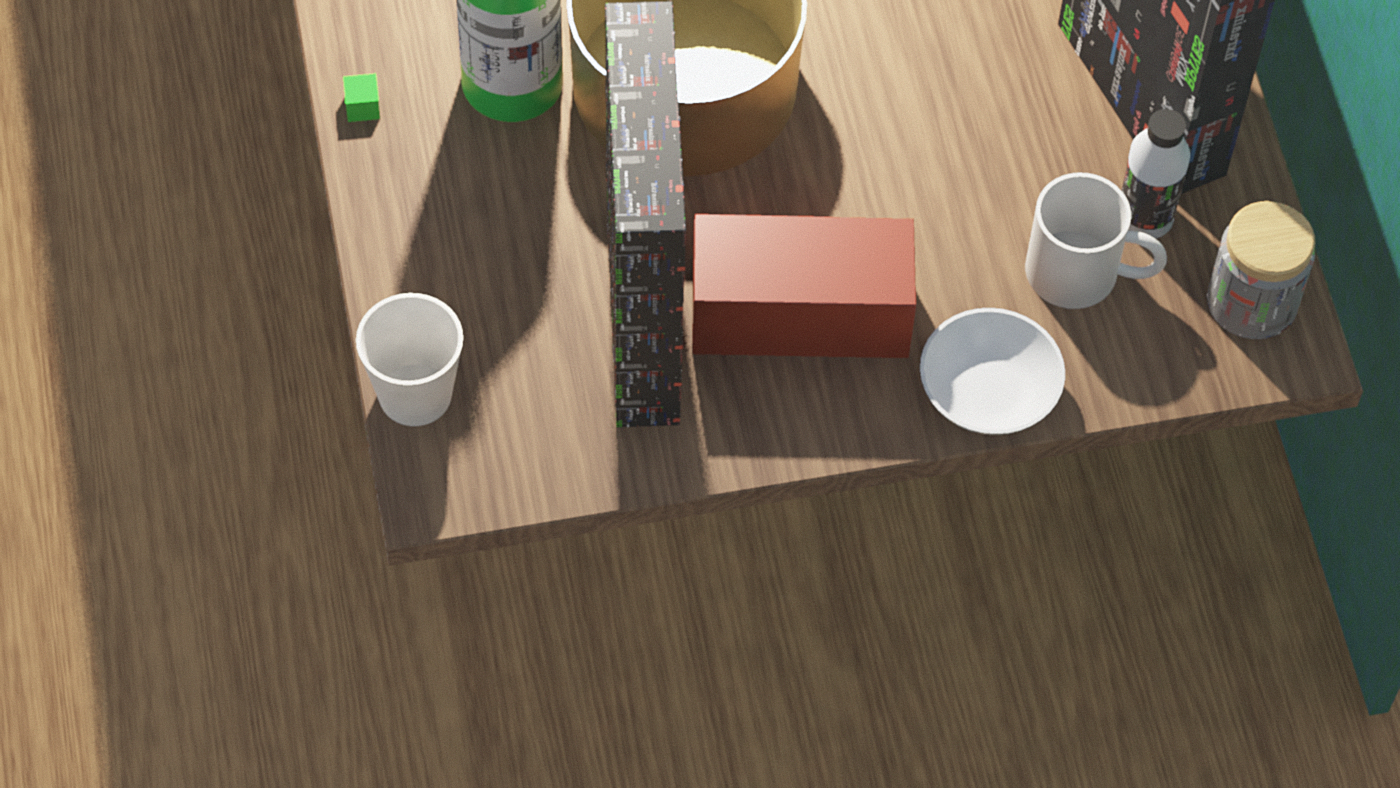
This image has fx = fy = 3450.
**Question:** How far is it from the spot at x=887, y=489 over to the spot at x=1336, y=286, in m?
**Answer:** 0.52

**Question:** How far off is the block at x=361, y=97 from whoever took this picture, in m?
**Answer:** 2.94

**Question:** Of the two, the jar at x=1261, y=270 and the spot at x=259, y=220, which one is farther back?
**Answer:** spot at x=259, y=220

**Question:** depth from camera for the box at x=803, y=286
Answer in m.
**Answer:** 2.78

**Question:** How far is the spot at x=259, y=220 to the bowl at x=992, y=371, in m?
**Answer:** 1.14

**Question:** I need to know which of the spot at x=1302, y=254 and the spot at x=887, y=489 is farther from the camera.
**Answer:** spot at x=887, y=489

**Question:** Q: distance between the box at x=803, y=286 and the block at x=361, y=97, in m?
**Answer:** 0.43

